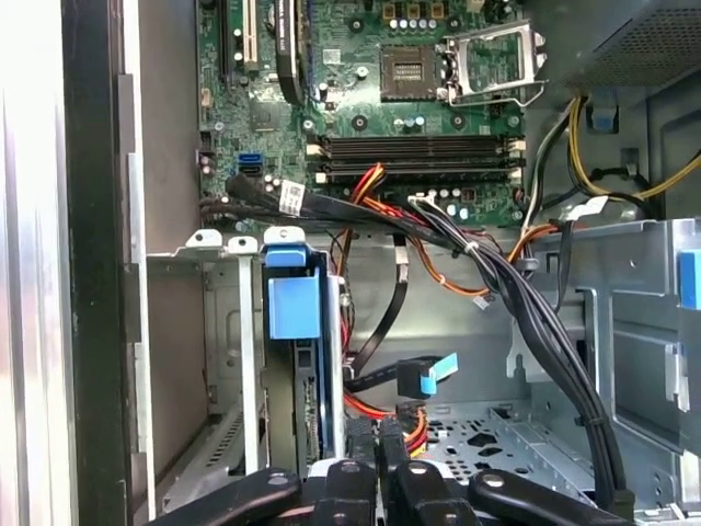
Input: What distance separates the blue plug at pixel (438, 374) from the camera? In meters, please.
Output: 0.172 meters
Input: Quick one: depth of the disk at pixel (294, 310)? In meters, please.
Output: 0.186 meters
Input: Please determine how far apart the disk at pixel (294, 310) and the cage at pixel (232, 363) are. In meters, please.
Output: 0.174 meters
Input: Let me know the depth of the cage at pixel (232, 363). In meters, please.
Output: 0.337 meters
Input: Work out how far the surface at (291, 86) is from the camera's viewpoint. In meters, please.
Output: 0.270 meters
